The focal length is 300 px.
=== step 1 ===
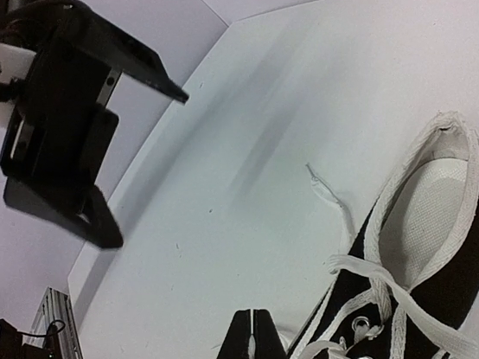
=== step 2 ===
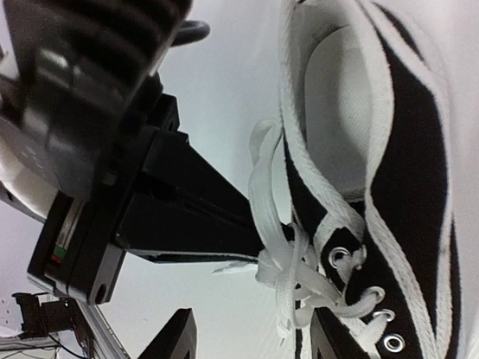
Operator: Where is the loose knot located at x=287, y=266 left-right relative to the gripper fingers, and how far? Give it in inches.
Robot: right 0.5
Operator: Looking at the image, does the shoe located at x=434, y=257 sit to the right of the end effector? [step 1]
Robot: Yes
